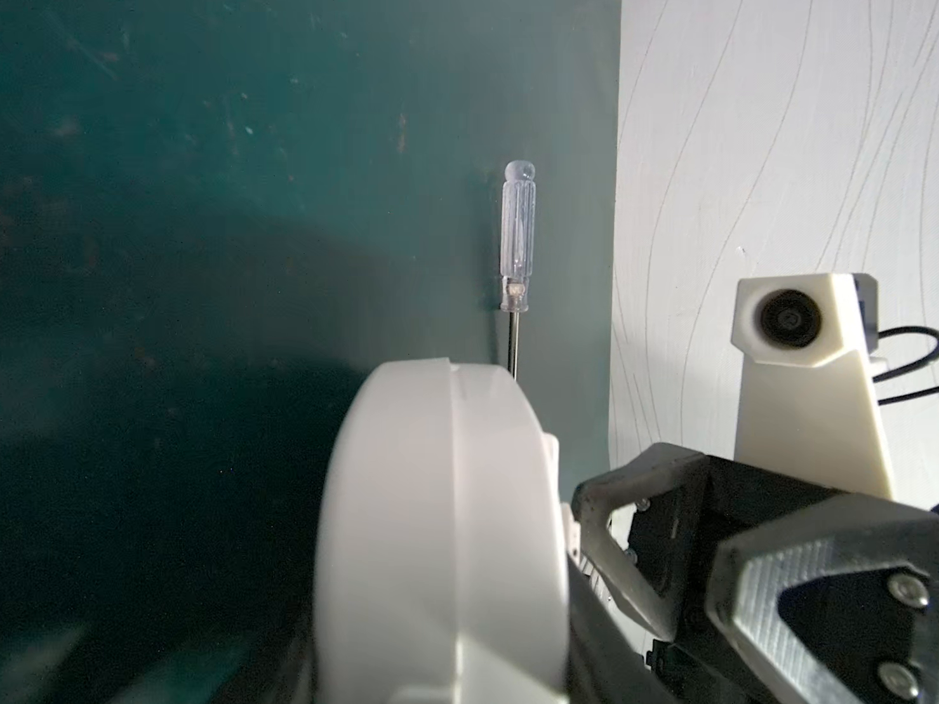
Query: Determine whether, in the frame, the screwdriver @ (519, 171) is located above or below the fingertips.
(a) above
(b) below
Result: a
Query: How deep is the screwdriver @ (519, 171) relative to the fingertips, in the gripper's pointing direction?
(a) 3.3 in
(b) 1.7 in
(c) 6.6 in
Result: c
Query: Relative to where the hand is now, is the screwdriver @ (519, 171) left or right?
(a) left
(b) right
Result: b
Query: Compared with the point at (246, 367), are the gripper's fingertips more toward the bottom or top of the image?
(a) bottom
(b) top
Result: a
